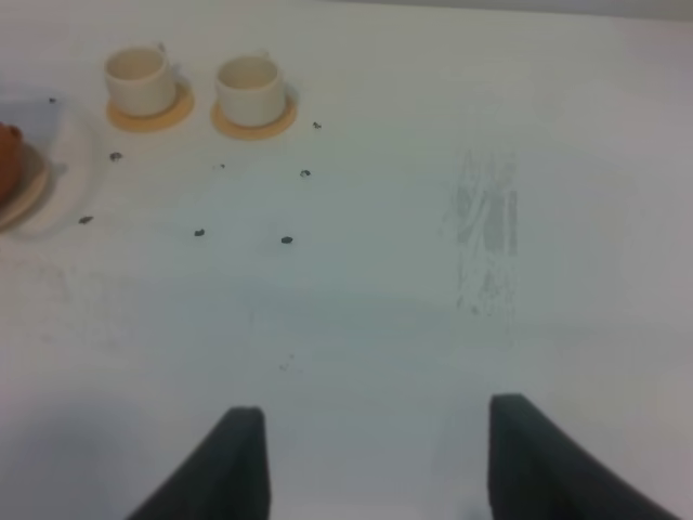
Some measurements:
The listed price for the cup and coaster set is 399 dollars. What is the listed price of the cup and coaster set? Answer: The listed price is 399 dollars.
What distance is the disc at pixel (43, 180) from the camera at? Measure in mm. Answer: 510
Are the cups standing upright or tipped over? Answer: They are standing upright.
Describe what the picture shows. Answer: A pale, scuffed tabletop with two cream cups on round tan coasters near the top left, a reddish-brown object at the left edge, and two dark gripper fingers at the bottom.
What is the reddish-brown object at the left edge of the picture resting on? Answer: A round, tan base
